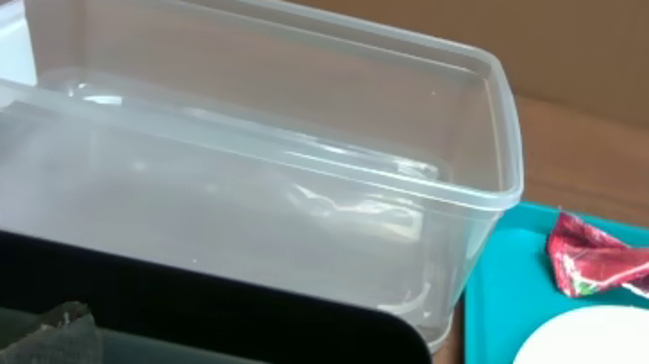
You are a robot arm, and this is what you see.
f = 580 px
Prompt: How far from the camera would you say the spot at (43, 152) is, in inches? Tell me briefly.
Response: From the viewpoint of this photo, the spot at (43, 152) is 11.3 inches away.

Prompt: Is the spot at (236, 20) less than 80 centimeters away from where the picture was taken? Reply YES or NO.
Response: YES

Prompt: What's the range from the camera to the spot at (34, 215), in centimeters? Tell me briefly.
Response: In this image, the depth of the spot at (34, 215) is roughly 31.7 centimeters.

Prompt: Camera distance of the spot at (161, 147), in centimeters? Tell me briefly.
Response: The depth of the spot at (161, 147) is 26.6 centimeters.

